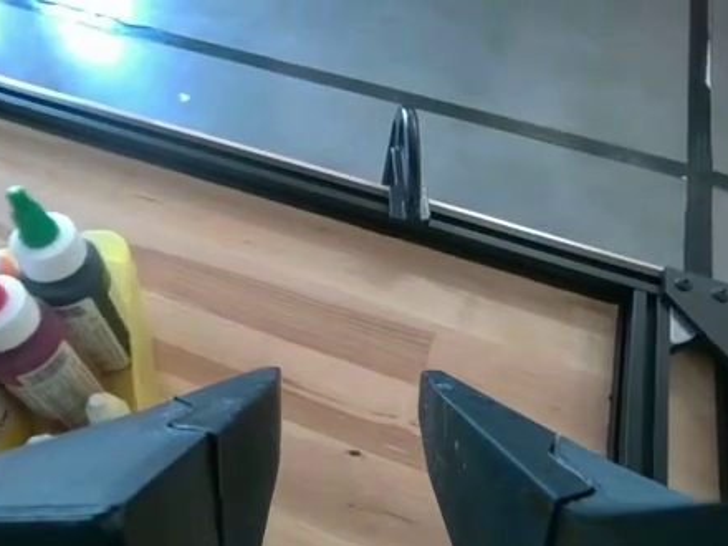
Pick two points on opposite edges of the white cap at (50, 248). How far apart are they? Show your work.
True span: about 2.7 cm
Edge pixels: (18, 264), (78, 235)
Apparent span = sqrt((78 - 18)^2 + (264 - 235)^2) = 67 px
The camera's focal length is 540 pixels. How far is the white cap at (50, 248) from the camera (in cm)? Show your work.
Distance from the camera = focal length * true span / apparent span = 540 * 2.7 / 67 = 21.8 cm
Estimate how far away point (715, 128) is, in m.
1.751
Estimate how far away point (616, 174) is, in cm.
161.7
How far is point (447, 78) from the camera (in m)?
1.859
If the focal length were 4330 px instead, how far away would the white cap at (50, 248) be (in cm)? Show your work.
Distance from the camera = focal length * true span / apparent span = 4330 * 2.7 / 67 = 174.5 cm
